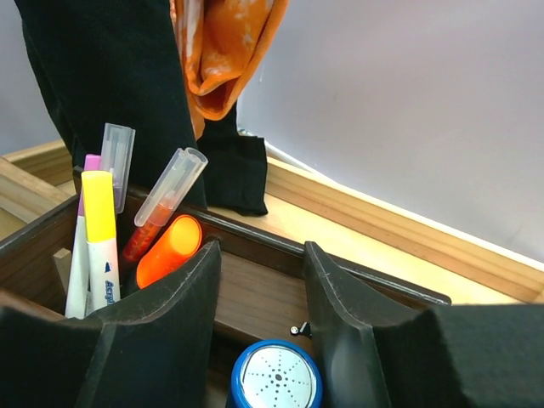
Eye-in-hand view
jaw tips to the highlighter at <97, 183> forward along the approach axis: 0.7 in
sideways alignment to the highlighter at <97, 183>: left 2.8 in
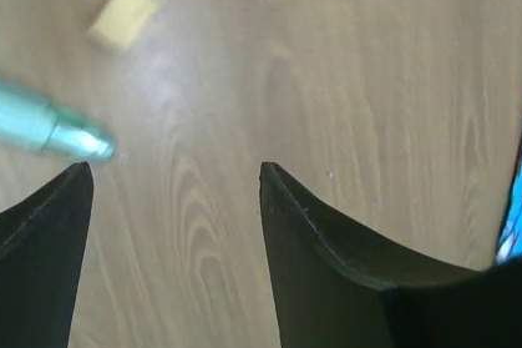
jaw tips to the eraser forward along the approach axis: 4.5 in
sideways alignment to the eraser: left 0.9 in
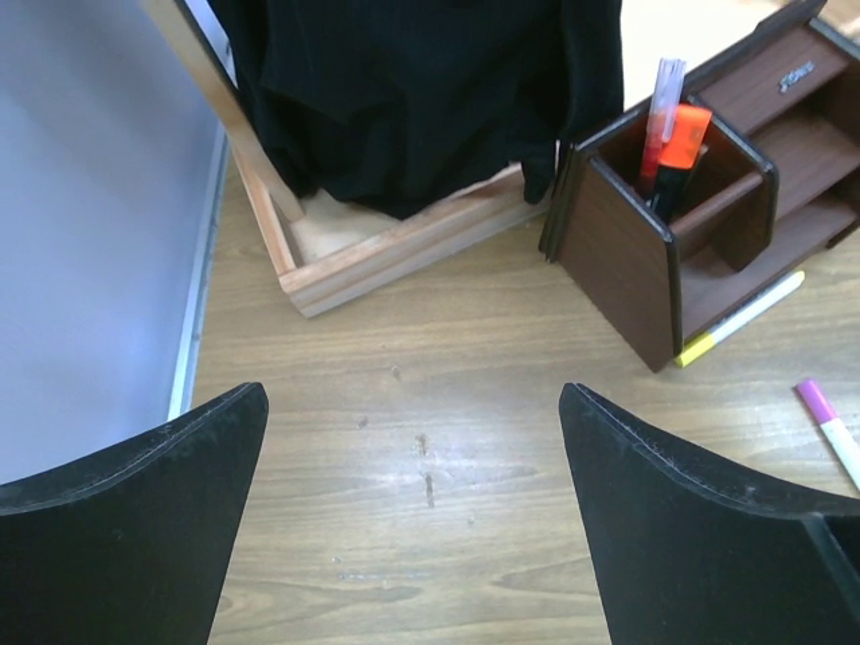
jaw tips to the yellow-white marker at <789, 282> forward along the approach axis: 8.0 in
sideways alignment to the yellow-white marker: right 11.0 in
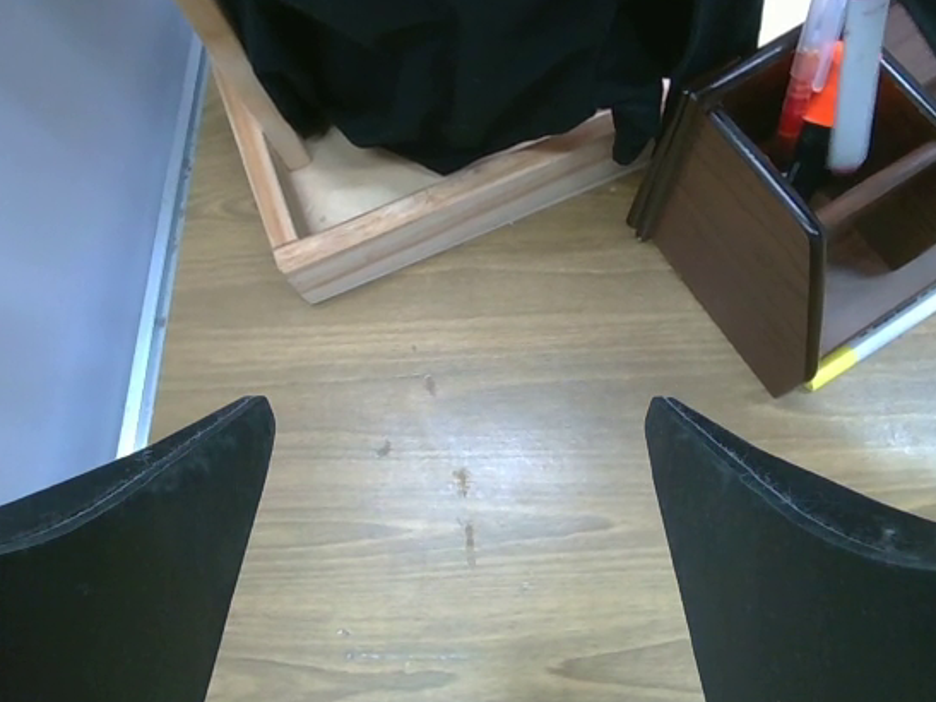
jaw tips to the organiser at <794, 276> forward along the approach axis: 4.9 in
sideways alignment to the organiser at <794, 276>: right 5.6 in
